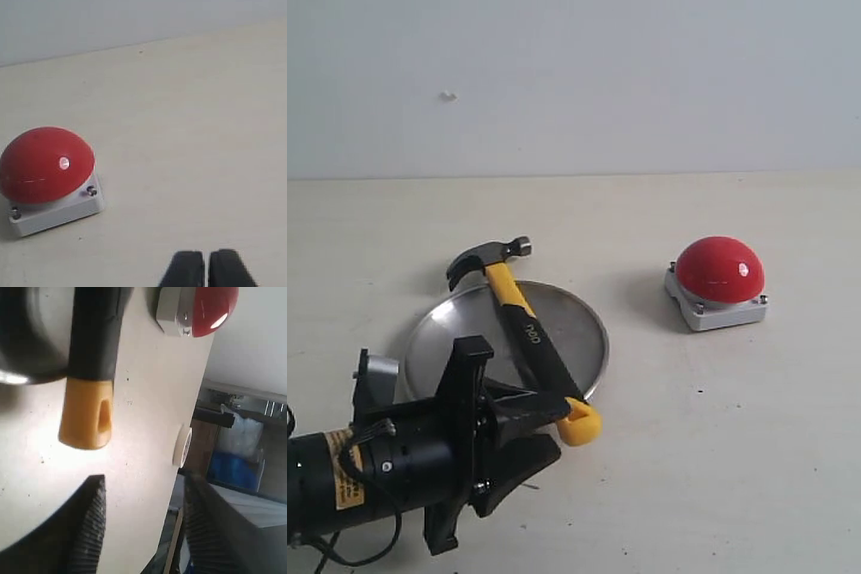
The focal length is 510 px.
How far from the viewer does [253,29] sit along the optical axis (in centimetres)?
68.0

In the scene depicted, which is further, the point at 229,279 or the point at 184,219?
the point at 184,219

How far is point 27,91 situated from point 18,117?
56 mm

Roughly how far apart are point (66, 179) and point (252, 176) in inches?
6.84

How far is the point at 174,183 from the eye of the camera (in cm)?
49.7

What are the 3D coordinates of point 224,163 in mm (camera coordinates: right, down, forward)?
(81, 21, 502)

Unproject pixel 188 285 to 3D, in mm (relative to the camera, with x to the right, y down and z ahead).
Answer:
(9, 27, 96)

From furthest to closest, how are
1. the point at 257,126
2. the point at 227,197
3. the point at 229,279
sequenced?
the point at 257,126, the point at 227,197, the point at 229,279

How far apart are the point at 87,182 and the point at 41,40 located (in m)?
0.299

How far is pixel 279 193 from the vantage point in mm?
456

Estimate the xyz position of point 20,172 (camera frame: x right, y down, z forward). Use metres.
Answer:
(-0.107, 0.025, 0.459)

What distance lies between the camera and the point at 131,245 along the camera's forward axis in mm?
452

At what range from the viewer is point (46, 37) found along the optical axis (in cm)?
70.9

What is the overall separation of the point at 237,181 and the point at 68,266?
172 millimetres

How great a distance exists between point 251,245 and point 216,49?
0.319 meters

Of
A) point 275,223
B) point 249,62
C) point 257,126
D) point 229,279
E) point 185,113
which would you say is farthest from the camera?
point 249,62

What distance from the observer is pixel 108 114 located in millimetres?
605

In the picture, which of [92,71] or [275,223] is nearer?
[275,223]

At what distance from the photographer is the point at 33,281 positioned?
1.470 feet

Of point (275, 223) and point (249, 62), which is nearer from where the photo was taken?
point (275, 223)

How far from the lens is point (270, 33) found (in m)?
0.665

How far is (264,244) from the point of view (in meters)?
0.419

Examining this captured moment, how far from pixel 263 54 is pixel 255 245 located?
297mm
